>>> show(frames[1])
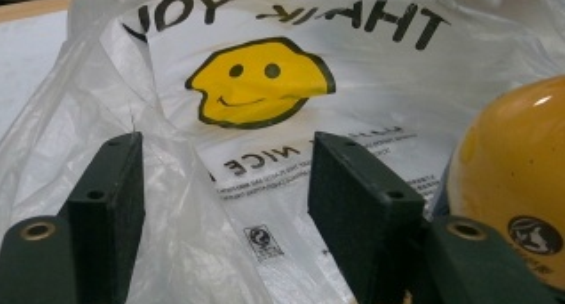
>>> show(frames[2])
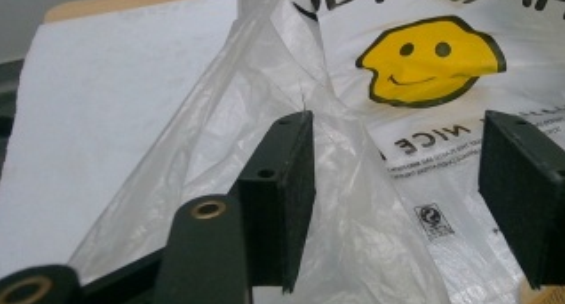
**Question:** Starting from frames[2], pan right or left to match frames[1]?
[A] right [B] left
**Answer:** A

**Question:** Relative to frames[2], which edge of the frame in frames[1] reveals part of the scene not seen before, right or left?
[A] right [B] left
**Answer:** A

